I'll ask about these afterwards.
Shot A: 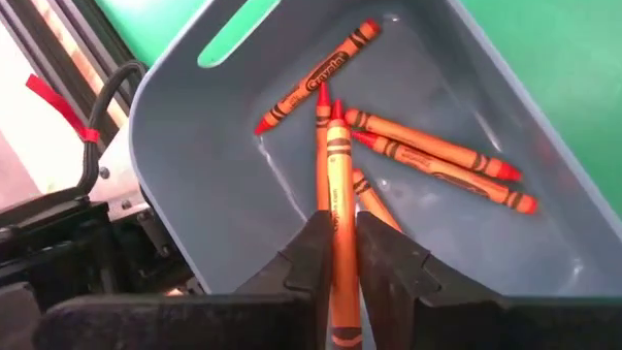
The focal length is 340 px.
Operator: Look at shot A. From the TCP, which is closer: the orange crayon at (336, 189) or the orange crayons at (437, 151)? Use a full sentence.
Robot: The jaws are nearer to one of the orange crayon at (336, 189) and the orange crayons at (437, 151), namely the orange crayon.
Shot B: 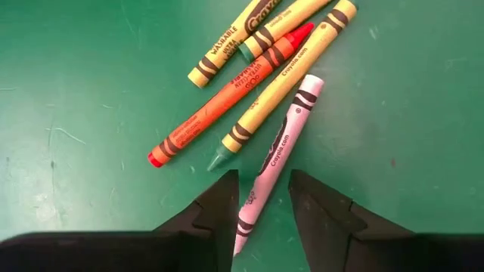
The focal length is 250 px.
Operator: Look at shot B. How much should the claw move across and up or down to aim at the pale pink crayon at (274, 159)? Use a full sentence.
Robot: Centering the claw on the pale pink crayon at (274, 159) means moving it 0.2 centimetres right and 1.2 centimetres up.
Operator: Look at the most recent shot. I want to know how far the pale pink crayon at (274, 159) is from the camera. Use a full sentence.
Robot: From where the picture was taken, the pale pink crayon at (274, 159) is about 10.2 centimetres away.
